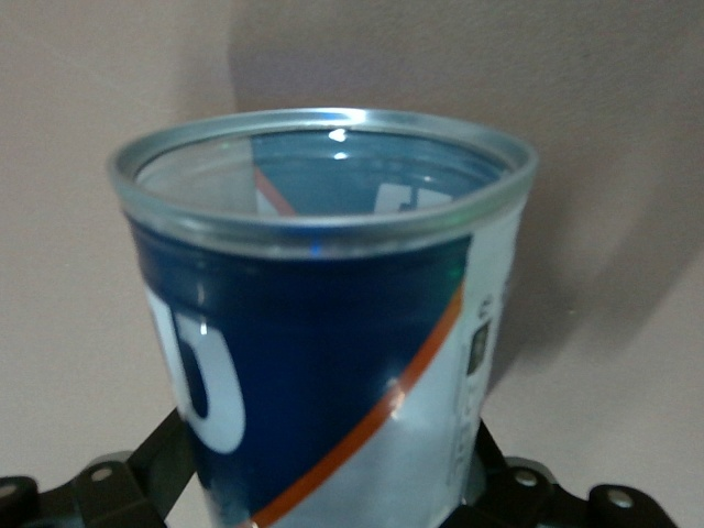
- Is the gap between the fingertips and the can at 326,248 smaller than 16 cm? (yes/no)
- Yes
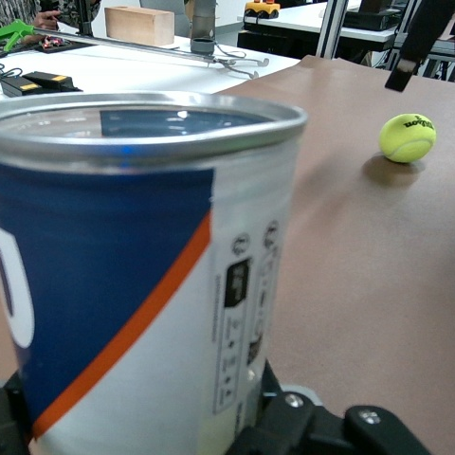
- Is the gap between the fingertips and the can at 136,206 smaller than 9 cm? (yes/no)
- No
